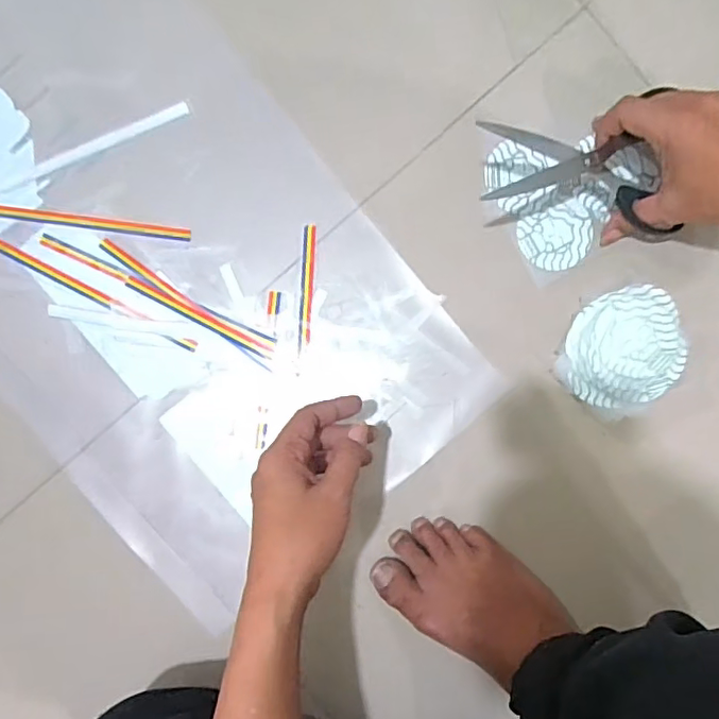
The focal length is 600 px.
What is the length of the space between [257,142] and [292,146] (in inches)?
1.22

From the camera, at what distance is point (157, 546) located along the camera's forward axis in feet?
1.763

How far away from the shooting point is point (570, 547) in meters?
0.527

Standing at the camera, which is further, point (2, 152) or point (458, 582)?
point (2, 152)

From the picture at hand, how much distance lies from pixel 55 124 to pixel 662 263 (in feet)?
1.805

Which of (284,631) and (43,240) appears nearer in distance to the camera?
(284,631)

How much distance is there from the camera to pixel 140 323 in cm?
55.9

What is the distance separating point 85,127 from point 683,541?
0.657 metres

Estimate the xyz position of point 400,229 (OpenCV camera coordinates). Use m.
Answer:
(0.039, -0.111, 0.555)

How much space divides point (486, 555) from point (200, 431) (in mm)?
279

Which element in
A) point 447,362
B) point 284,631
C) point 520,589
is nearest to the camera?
point 284,631

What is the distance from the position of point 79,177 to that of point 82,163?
13mm

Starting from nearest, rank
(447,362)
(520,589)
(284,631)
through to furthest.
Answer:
(284,631) → (520,589) → (447,362)

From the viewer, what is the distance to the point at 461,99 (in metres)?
0.563

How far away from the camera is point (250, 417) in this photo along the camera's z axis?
543 millimetres

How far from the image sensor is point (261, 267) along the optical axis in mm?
560

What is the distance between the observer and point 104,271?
1.848 feet

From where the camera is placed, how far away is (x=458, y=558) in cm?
50.2

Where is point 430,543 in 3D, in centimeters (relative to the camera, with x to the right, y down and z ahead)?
(6.3, 16.4, 50.7)

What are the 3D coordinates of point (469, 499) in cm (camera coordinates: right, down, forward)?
(10.3, 13.2, 53.3)

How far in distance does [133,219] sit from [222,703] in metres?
0.412

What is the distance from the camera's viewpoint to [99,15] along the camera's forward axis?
1.943ft

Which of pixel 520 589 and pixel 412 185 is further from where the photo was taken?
pixel 412 185
